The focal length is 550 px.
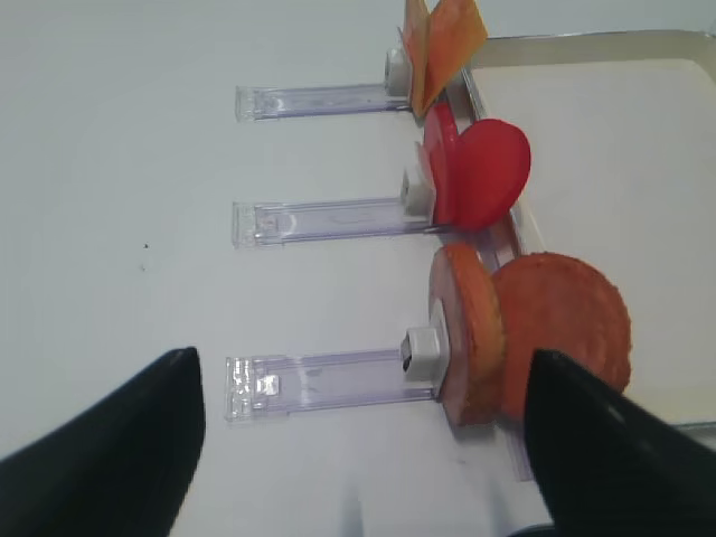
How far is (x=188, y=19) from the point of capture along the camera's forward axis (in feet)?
1.87

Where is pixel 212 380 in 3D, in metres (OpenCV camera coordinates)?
(-0.092, 0.086, 0.346)

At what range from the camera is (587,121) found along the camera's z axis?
1.591 feet

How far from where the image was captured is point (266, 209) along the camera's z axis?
0.43 meters

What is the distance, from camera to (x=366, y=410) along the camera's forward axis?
0.34 metres

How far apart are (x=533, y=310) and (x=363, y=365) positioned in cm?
11.2

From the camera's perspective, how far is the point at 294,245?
1.337 ft

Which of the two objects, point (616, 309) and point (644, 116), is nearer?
point (616, 309)

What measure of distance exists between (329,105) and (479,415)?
1.029ft

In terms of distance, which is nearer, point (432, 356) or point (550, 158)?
point (432, 356)

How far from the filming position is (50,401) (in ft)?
1.11

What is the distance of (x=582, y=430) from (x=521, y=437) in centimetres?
24.6

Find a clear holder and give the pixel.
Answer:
(319, 379)

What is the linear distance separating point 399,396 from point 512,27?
1.355ft

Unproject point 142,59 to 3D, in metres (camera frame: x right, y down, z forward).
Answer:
(-0.209, -0.177, 0.532)

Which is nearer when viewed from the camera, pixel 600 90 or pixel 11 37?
pixel 600 90

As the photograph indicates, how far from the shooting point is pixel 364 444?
12.76 inches

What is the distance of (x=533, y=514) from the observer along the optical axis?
0.30m
